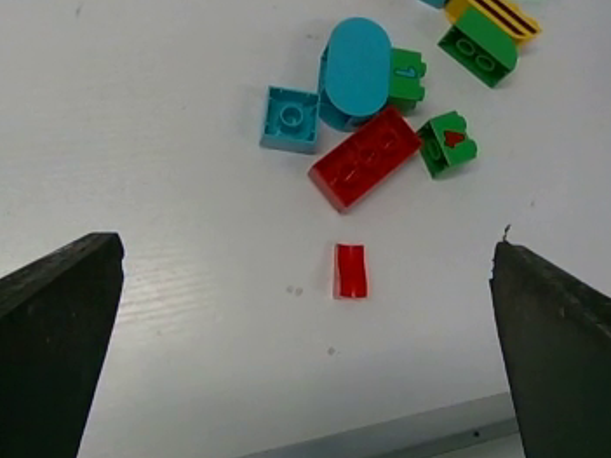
From this vantage point, how far off is the spot at column 416, row 371? Roughly is fine.
=> That's 40 centimetres.
Check: the spot at column 552, row 349 nearer than 8 centimetres to camera?
=> nope
Let me know the depth of the spot at column 234, row 152. Roughly is fine.
=> Around 41 centimetres.
Which is nearer to us in this shot, the spot at column 599, row 411 or the spot at column 261, row 232?
=> Going with the spot at column 599, row 411.
Please give distance of the spot at column 261, row 232 from the spot at column 157, row 166. Roughly is fine.
=> approx 7 centimetres
